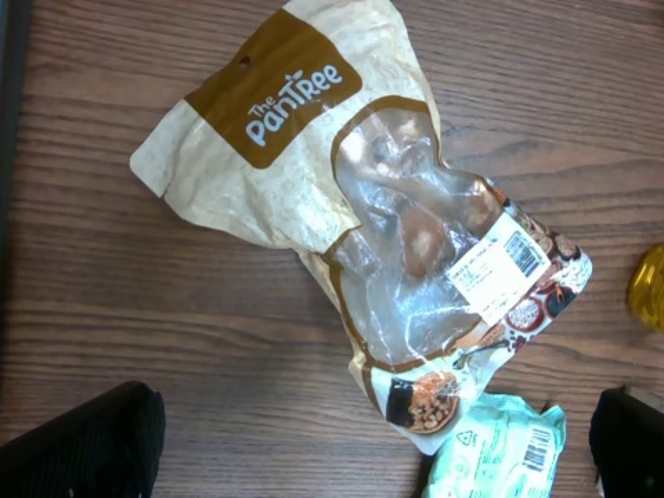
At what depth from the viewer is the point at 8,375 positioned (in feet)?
0.815

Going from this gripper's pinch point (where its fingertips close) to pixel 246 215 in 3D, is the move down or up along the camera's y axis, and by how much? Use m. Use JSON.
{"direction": "up", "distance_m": 0.050}

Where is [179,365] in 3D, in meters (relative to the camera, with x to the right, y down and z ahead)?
(-0.083, 0.064, 0.255)

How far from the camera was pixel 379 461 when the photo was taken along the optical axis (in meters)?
0.269

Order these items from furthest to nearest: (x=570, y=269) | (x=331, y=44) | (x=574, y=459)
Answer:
1. (x=574, y=459)
2. (x=570, y=269)
3. (x=331, y=44)

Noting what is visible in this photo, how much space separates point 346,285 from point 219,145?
88 mm

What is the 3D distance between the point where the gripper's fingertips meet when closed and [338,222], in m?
0.122

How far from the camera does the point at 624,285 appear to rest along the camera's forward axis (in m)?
0.274

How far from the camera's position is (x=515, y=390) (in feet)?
0.895

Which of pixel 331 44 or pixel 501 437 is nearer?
pixel 331 44

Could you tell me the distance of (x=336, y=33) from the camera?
0.217 metres

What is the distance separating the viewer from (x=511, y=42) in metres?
0.256

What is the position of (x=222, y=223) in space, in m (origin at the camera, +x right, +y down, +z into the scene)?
(-0.052, -0.012, 0.222)

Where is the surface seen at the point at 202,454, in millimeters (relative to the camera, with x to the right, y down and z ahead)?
(-72, 116, 260)

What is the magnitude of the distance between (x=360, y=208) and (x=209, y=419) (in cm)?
14.7

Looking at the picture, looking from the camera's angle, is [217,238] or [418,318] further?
[217,238]

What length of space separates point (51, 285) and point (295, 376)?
0.137 m

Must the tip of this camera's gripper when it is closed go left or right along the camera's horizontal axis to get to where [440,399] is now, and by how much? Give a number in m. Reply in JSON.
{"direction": "right", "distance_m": 0.049}

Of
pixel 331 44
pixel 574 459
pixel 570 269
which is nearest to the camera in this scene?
pixel 331 44

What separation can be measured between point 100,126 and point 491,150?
21.5cm

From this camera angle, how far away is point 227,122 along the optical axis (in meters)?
0.212

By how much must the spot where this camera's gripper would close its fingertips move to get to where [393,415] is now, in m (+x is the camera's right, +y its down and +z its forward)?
(0.023, 0.049, 0.126)

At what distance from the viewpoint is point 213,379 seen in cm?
25.7

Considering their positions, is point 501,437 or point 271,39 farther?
point 501,437

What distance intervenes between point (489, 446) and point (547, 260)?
0.365 feet

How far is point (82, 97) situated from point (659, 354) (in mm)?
378

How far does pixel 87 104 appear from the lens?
24.2cm
